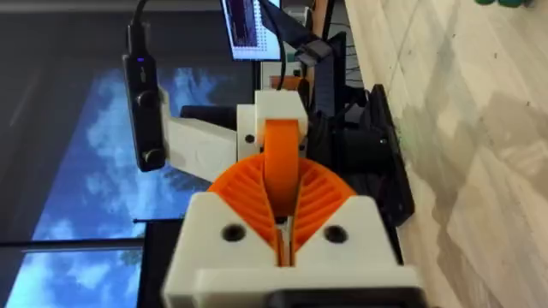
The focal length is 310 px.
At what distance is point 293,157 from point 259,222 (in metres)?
0.040

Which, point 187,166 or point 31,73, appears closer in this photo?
point 187,166

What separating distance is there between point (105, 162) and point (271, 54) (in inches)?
56.71

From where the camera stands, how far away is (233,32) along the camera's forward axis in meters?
2.028

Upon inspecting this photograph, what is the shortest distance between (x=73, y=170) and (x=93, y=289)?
842 millimetres

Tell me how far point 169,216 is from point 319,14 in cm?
165.5

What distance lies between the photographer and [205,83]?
2721 millimetres

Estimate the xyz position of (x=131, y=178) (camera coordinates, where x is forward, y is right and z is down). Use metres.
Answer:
(2.285, -1.067, 0.211)

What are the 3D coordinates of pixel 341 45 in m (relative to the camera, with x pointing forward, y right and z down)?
(0.684, 0.139, -0.227)

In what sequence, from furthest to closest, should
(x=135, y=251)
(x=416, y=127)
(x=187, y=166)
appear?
(x=135, y=251)
(x=416, y=127)
(x=187, y=166)

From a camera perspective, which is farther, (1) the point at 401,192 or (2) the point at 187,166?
(1) the point at 401,192

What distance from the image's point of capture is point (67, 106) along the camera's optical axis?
2.402 metres

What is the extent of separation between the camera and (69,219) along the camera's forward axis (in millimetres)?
2171

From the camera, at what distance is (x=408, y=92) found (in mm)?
374

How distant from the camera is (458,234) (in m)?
0.281

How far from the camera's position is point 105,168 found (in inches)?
90.15

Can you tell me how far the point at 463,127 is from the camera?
268 millimetres

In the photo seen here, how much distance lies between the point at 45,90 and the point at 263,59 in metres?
1.726

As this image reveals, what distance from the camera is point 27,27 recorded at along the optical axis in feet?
8.476

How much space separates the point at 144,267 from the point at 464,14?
1.722 m

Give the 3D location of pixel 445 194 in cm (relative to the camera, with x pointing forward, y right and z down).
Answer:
(29.9, 16.1, 4.3)

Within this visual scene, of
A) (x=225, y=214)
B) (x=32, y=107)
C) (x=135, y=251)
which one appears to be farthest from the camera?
(x=32, y=107)

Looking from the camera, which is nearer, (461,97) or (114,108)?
(461,97)
